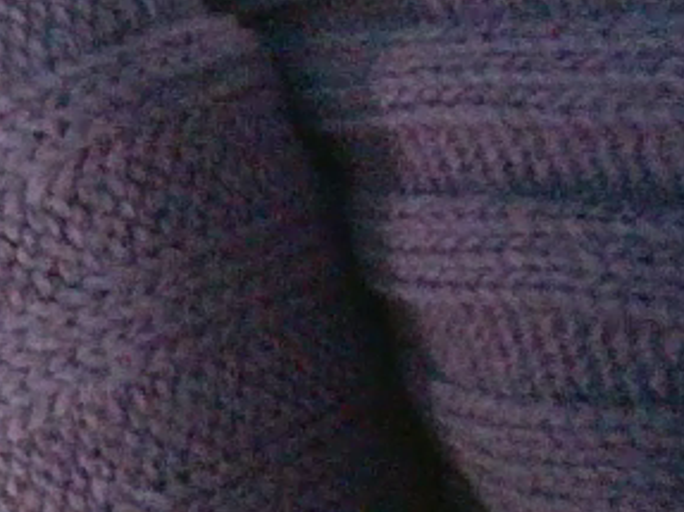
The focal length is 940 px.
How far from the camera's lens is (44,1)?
0.05 meters

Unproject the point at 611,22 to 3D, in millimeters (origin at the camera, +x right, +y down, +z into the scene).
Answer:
(14, -13, 53)

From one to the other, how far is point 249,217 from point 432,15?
1.7cm

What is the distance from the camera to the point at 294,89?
6.5cm

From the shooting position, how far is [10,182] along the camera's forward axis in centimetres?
5.2

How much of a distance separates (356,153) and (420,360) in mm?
14

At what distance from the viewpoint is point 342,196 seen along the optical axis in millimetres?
64

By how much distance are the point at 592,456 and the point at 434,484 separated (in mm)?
17

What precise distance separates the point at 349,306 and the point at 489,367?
0.01 metres

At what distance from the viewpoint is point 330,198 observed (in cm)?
6.4

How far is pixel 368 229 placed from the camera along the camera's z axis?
6.2 centimetres

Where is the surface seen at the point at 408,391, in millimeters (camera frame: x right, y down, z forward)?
(4, 9, 65)

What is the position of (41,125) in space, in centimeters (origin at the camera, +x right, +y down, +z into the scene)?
(-1.7, -0.7, 5.2)

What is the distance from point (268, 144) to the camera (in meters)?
0.06

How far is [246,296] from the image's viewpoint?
0.187 ft

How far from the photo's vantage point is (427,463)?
6.8cm
